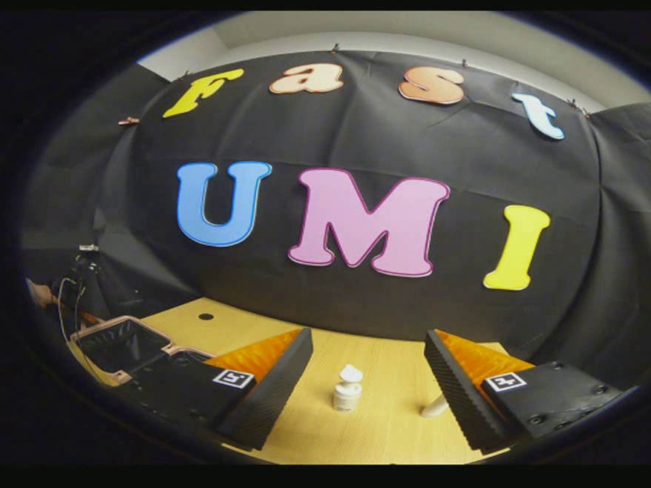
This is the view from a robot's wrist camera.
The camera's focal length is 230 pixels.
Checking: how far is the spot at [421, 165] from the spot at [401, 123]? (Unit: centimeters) Roughly 14.8 cm in a straight line.
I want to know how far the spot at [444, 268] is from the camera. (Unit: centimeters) Roughly 53.0 cm.
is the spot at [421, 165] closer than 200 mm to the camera no
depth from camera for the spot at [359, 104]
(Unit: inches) Approximately 19.4 in.
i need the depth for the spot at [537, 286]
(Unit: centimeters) Close to 45.7 cm.
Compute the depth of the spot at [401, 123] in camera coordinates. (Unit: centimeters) Depth: 48.2 cm.
